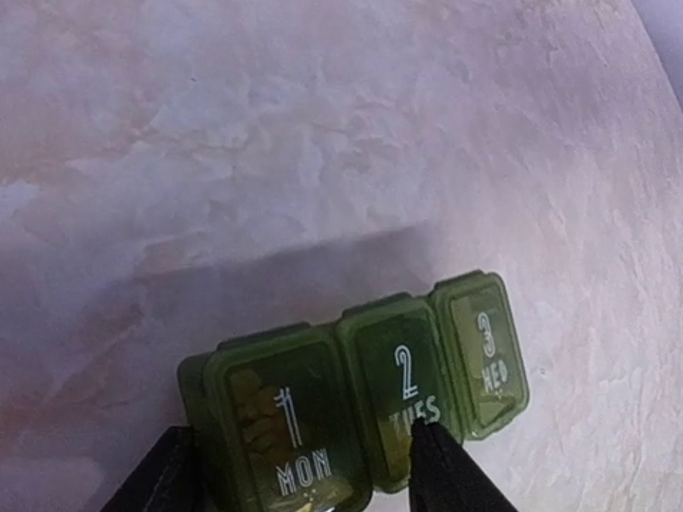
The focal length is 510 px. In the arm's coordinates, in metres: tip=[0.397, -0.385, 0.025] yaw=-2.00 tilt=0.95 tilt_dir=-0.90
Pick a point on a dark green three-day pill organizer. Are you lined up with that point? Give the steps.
Dark green three-day pill organizer: pixel (362, 403)
Where the gripper would land if it went straight down: (304, 448)
Gap right in the picture: about 0.009 m
Gap up in the picture: about 0.009 m
Picture right, in the arm's axes = (cos(yaw), sin(yaw)) = (cos(-2.00), sin(-2.00)) = (-0.416, -0.909)
Picture up, in the arm's axes = (-sin(yaw), cos(yaw)) = (0.909, -0.416)
Move = gap right * picture right + gap up * picture up = 0.009 * (-0.416, -0.909) + 0.009 * (0.909, -0.416) = (0.004, -0.012) m
New position = tip + move = (0.397, -0.385) + (0.004, -0.012) = (0.401, -0.397) m
Distance to move = sqrt(0.004^2 + (-0.012)^2) = 0.013 m
Lined up (within 0.02 m)? 0.013 < 0.02, so yes
